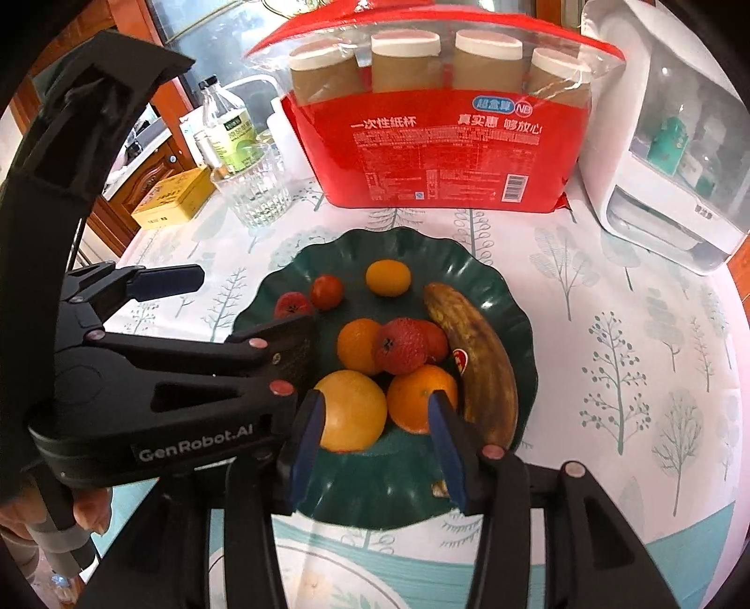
Q: For a 0.67 inches opening, is the small red tomato @ 326,294 narrow enough? (yes/no)
A: no
Q: Please compute the straight-line distance between the small red tomato @ 326,294 and the brown banana @ 491,394. Report lengths in inches.
A: 5.8 inches
Q: closest to cam between the small red tomato @ 326,294 and the brown banana?
A: the brown banana
